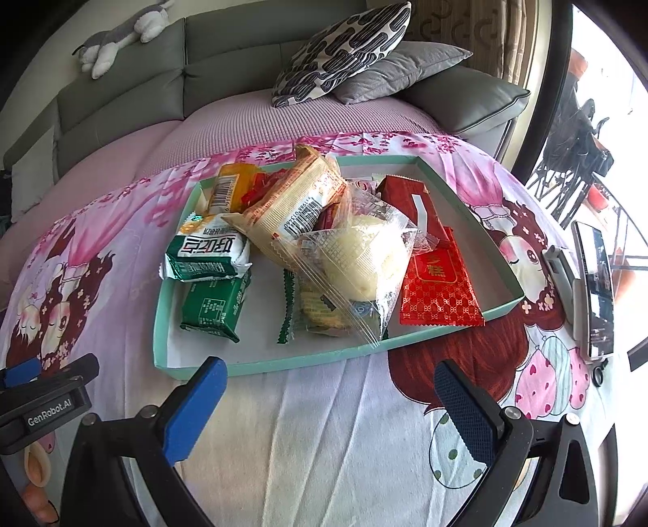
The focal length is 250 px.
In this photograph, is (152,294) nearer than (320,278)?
No

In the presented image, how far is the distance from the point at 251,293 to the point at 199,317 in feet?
0.171

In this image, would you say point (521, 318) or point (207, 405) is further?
point (521, 318)

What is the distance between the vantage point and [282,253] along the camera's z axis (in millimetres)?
154

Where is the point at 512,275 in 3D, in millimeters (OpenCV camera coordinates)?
(163, -9, 177)

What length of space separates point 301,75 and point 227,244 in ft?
1.748

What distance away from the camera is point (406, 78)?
0.440 meters

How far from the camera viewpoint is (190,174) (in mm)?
330

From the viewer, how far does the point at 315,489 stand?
0.119 m

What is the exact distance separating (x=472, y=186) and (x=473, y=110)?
0.317 metres

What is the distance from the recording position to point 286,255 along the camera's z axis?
15.3 cm

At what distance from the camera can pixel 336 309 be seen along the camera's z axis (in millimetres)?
156

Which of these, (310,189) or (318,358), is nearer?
(318,358)

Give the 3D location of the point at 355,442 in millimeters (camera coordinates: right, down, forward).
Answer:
(17, 101, 137)

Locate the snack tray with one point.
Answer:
[195, 367]

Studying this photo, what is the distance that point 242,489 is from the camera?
0.382 ft

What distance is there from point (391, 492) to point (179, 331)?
0.201 meters

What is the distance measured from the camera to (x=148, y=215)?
276 mm
